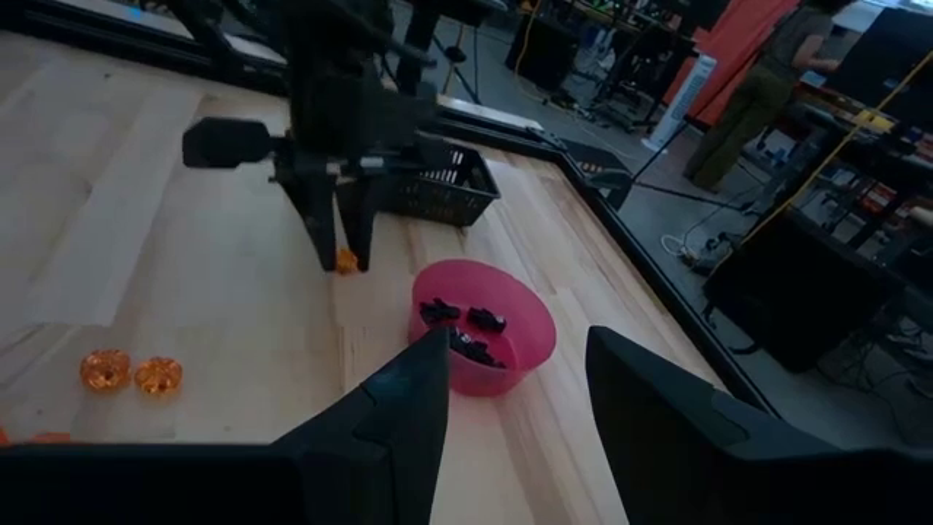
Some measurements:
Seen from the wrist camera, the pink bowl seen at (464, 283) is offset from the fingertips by 0.7 inches left.
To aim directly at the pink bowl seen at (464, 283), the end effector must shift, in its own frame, down.
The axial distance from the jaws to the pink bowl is 11.2 inches.
